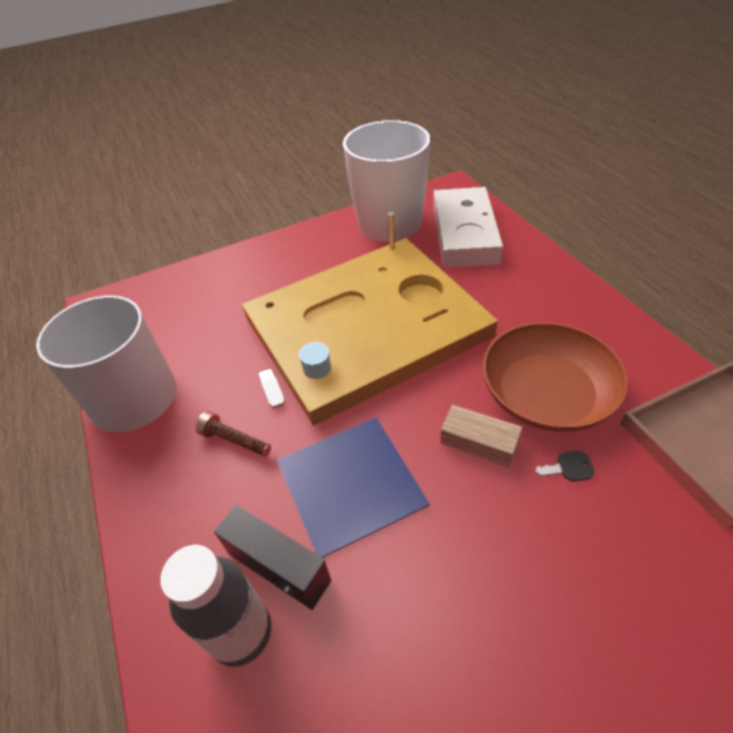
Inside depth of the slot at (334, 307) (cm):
0.7
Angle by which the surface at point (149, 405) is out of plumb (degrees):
0
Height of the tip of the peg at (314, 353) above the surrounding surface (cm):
2.1
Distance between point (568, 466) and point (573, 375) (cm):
10.2
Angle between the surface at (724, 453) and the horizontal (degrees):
0
